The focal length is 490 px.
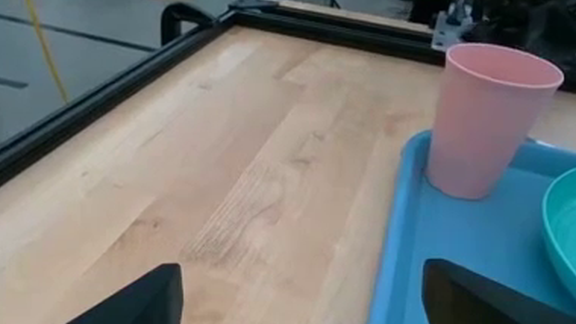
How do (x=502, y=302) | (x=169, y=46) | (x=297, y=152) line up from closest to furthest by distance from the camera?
1. (x=502, y=302)
2. (x=297, y=152)
3. (x=169, y=46)

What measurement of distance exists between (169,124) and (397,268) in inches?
10.29

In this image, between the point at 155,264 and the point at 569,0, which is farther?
the point at 569,0

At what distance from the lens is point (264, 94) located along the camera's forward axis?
1.796 feet

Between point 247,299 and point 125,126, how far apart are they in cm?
23.5

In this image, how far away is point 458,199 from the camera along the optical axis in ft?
1.366

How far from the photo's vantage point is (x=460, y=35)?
71.7 cm

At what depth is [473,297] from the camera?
0.283 ft

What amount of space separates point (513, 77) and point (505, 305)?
1.208 feet

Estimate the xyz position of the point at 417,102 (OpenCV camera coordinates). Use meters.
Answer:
(0.146, -0.067, 0.574)

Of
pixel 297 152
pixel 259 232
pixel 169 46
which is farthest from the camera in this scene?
pixel 169 46

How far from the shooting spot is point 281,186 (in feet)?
1.332

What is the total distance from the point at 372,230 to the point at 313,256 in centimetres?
5.7

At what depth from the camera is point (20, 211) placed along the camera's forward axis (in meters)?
0.340

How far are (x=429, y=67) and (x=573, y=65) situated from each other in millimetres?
186

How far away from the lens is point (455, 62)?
37.0 cm

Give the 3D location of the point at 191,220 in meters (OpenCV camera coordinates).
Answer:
(-0.071, 0.043, 0.357)

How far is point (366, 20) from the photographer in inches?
30.59

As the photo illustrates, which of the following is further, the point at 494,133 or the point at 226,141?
the point at 226,141

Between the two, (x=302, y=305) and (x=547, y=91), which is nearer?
(x=302, y=305)

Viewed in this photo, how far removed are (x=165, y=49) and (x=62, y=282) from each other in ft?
1.205

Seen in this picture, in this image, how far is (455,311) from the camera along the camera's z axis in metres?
0.093

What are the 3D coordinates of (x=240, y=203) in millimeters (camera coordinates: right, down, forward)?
(-38, 33, 381)
